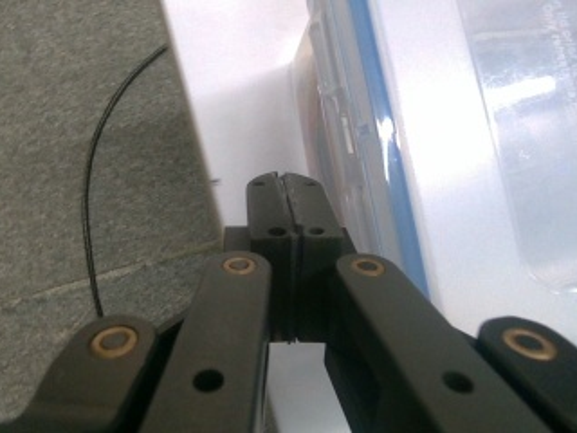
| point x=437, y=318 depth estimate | 7 cm |
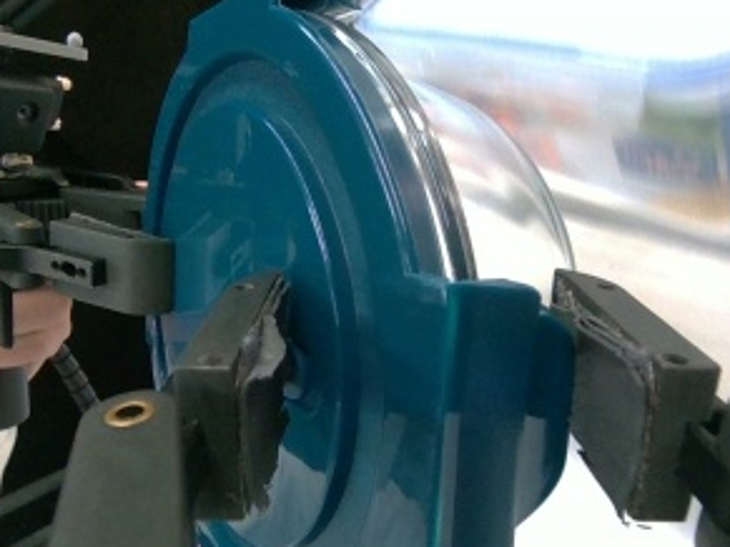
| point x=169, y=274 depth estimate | 18 cm |
